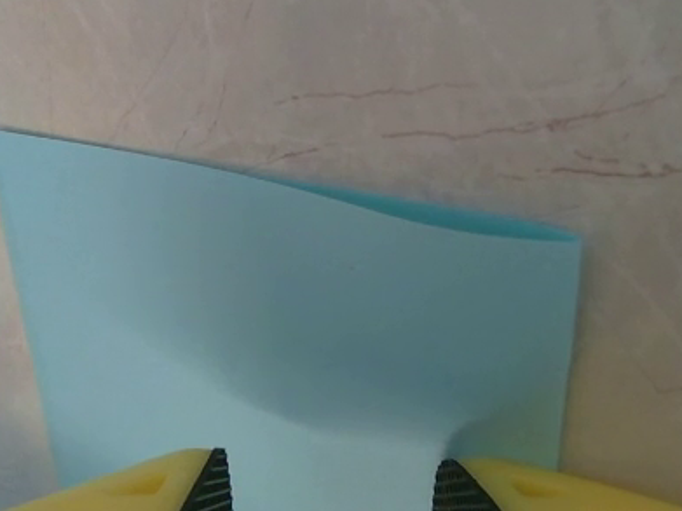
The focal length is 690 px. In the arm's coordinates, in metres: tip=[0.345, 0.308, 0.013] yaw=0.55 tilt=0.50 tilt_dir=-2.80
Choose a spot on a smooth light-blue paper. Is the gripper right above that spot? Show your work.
Smooth light-blue paper: at (349, 339)
Where the gripper would land: (361, 458)
Error right in the image ~ -0.002 m
Error up in the image ~ 0.020 m
Image right, in the arm's axes = (cos(yaw), sin(yaw)) = (cos(0.55), sin(0.55)) = (0.853, 0.523)
Image up, in the arm's axes = (-sin(yaw), cos(yaw)) = (-0.523, 0.853)
Move = error right * image right + error up * image up = -0.002 * (0.853, 0.523) + 0.020 * (-0.523, 0.853) = (-0.012, 0.016) m
Goal = tip + move = (0.345, 0.308) + (-0.012, 0.016) = (0.333, 0.324) m
Length of the move = sqrt((-0.012)**2 + 0.016**2) = 0.02000 m
Lined up (within 0.02 m)? 0.02000 >= 0.02, so no
